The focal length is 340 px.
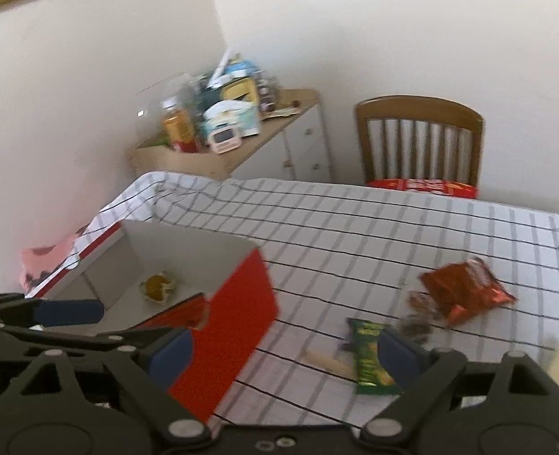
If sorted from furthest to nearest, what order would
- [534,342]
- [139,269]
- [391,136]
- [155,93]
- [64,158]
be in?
1. [391,136]
2. [155,93]
3. [64,158]
4. [139,269]
5. [534,342]

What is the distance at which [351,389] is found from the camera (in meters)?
0.304

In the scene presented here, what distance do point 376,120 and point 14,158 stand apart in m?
1.093

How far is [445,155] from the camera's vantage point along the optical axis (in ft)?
3.296

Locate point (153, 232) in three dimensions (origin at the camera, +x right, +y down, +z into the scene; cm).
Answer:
(-18.5, 0.5, 46.7)

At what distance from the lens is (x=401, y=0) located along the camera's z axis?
834 mm

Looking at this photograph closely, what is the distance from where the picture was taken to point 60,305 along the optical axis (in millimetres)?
180

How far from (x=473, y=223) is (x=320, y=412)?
372 millimetres

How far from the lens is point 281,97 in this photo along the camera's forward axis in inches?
46.68

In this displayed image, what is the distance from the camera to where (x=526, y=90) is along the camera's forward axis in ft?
2.595

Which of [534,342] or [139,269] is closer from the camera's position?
[534,342]

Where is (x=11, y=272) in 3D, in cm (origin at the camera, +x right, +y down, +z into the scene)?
(-64.5, 9.1, 60.9)

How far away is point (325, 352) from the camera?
0.350m

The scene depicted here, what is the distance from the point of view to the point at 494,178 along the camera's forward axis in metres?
1.015

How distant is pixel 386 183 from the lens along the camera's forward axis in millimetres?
980

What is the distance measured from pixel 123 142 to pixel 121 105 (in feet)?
0.363

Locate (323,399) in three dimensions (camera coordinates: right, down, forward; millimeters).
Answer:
(44, 171, 302)

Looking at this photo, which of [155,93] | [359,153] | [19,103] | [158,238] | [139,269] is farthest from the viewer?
[359,153]

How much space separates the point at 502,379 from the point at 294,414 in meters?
0.277

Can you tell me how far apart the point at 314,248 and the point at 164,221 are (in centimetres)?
34.4

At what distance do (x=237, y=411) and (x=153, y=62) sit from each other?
1.002 m

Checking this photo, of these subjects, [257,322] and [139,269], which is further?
[139,269]

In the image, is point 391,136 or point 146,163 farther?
point 391,136
